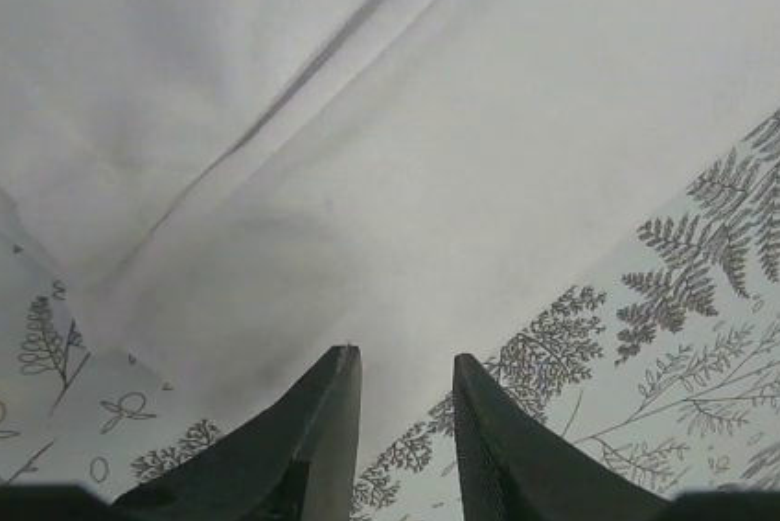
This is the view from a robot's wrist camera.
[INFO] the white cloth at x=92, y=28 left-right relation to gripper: left
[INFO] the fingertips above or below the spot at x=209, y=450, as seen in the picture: above
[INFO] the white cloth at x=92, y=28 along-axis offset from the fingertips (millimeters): 35
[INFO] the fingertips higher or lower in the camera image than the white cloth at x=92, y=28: lower
